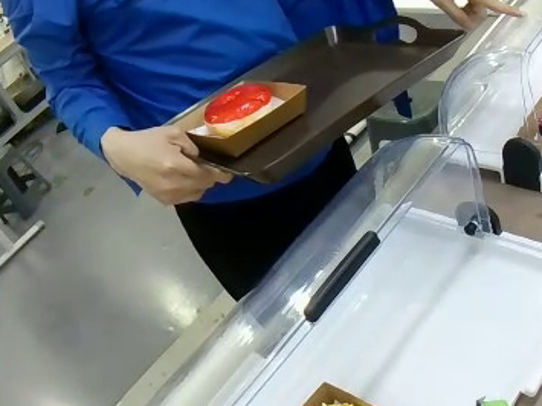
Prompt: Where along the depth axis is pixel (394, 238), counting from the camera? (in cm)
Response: 70.3 cm

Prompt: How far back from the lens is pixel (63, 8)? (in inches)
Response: 27.2 in

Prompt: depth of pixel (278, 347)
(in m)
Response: 0.418 m

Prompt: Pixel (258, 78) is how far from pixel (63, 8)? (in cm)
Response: 29.3 cm

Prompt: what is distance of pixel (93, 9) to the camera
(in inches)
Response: 27.9 in

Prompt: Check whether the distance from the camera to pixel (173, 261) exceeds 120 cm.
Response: yes

